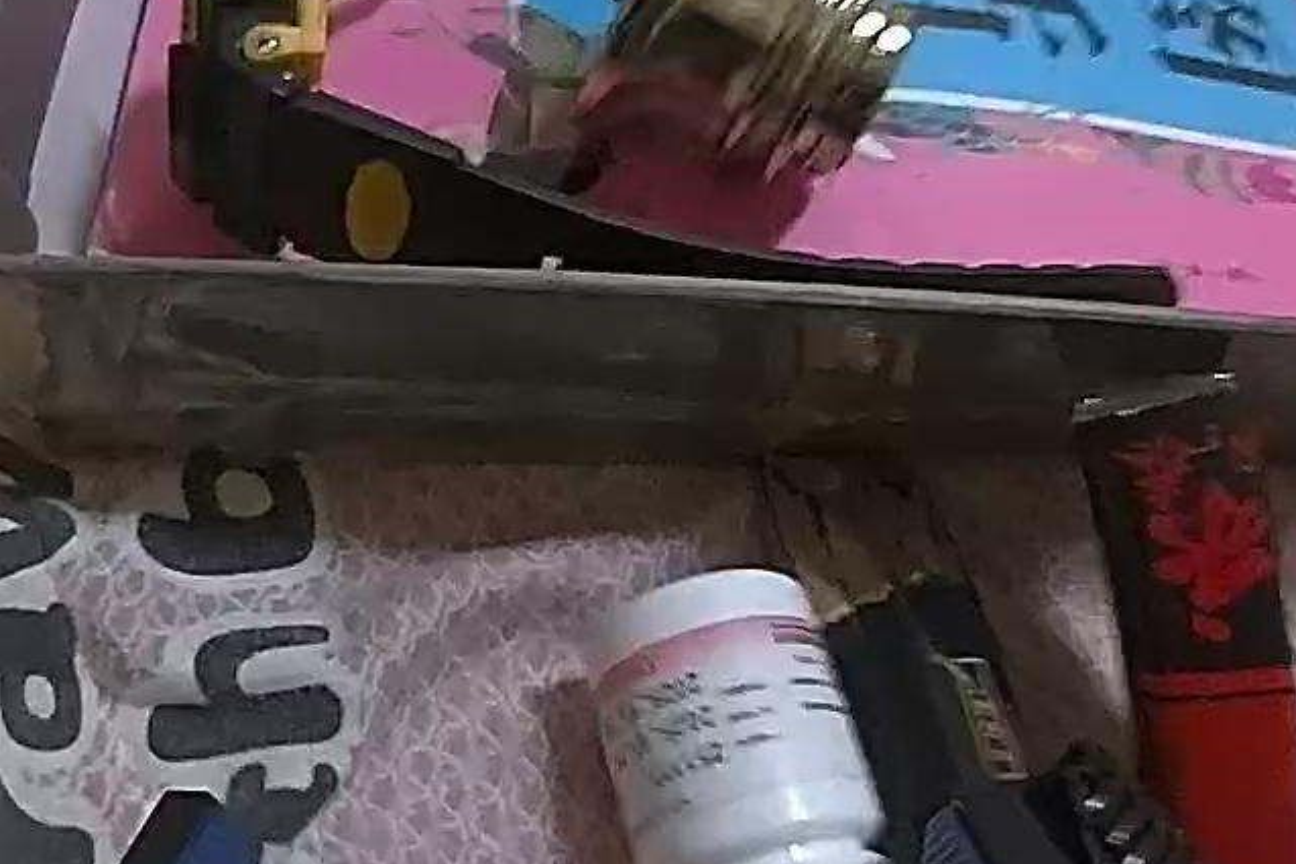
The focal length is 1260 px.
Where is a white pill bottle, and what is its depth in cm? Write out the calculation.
Position in the image: (751, 791)
Edge pixels: (626, 833), (864, 757)
Size in the image = sqrt((864 - 626)**2 + (833 - 757)**2) = 250 px
Actual size ~ 2.6 cm
Depth = focal length * actual size / size in the image = 1260 * 2.6 / 250 = 13.1 cm
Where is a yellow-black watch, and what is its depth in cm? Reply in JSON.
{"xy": [293, 9], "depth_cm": 12.6}
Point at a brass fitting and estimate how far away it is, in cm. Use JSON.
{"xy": [757, 31], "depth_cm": 14.0}
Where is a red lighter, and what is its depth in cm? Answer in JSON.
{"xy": [1209, 661], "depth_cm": 13.5}
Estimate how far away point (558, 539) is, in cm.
15.3
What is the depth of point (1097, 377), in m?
0.14
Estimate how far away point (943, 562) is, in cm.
15.8
